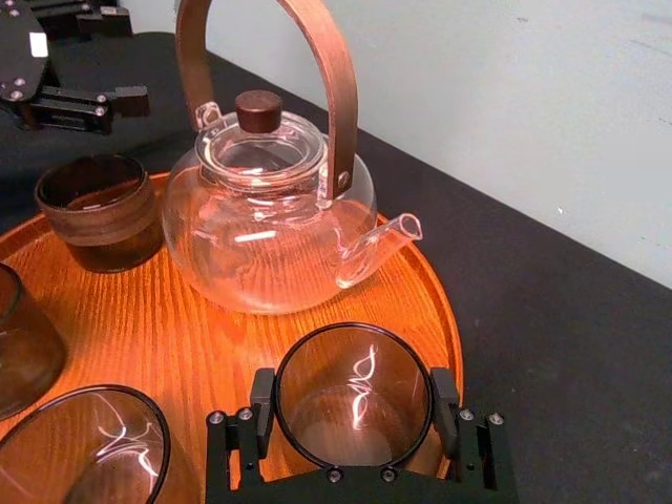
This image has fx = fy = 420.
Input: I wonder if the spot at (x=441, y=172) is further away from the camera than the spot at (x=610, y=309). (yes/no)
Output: Yes.
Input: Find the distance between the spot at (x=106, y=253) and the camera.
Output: 0.283 metres.
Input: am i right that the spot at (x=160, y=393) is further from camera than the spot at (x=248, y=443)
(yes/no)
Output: Yes.
